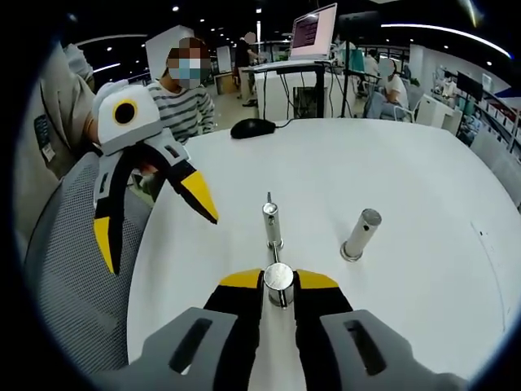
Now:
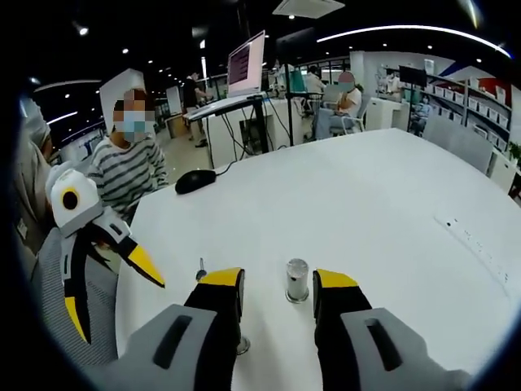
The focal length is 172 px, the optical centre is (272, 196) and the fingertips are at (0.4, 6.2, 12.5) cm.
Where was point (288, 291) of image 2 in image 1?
[345, 244]
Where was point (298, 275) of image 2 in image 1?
[371, 225]
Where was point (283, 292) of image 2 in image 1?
[338, 247]
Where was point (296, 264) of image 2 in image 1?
[369, 214]
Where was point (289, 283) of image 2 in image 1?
[354, 234]
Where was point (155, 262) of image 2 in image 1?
[211, 193]
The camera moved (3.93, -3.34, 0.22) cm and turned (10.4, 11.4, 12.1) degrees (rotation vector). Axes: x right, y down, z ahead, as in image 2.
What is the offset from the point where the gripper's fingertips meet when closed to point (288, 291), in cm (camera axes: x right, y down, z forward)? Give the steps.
Same point in image 1: (345, 244)
Lens distortion: too large to triangulate
Estimated depth: about 16.0 cm
Right of the camera: about 1.7 cm
Down from the camera: about 9.9 cm
Offset = (right, down, depth) - fingertips = (1.7, 9.9, 16.0) - (0.4, 6.2, 12.5) = (1.3, 3.7, 3.5) cm
Would the fingertips close on that exact spot? no
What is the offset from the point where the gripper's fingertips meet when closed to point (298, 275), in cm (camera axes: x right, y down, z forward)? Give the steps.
Same point in image 1: (371, 225)
Lens distortion: too large to triangulate
Estimated depth: about 13.1 cm
Right of the camera: about 2.2 cm
Down from the camera: about 6.6 cm
Offset = (right, down, depth) - fingertips = (2.2, 6.6, 13.1) - (0.4, 6.2, 12.5) = (1.8, 0.4, 0.6) cm
Would the fingertips close on that exact spot? maybe
